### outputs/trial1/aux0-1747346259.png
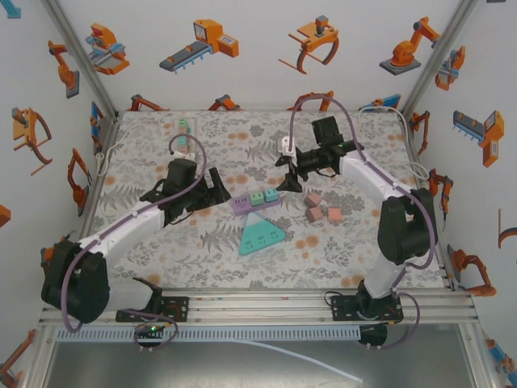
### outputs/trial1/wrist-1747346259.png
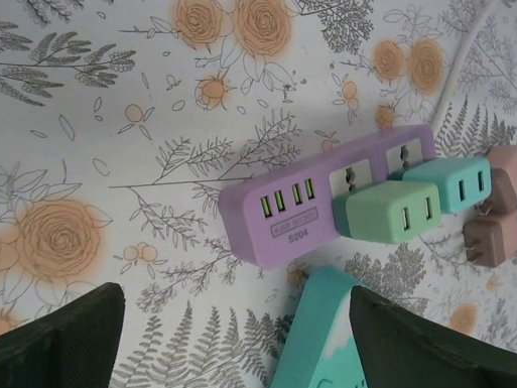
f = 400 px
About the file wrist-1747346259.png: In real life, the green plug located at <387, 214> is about 5.9 centimeters long.
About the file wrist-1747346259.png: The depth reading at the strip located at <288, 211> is 23.0 centimeters.
